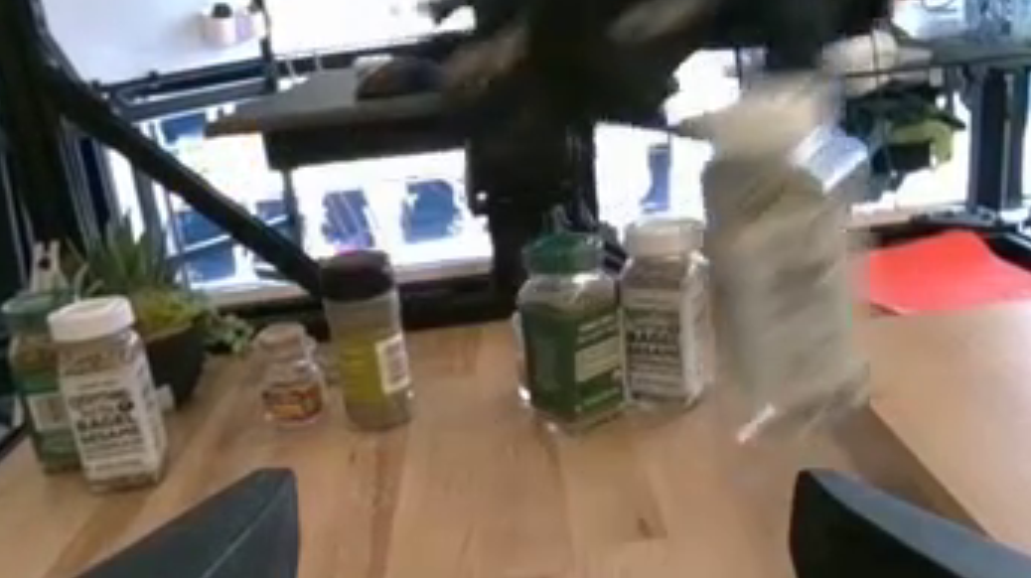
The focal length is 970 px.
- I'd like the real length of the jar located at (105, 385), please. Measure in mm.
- ~112 mm.
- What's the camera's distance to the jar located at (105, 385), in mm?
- ~549 mm.
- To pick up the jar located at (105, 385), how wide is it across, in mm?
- ~48 mm.
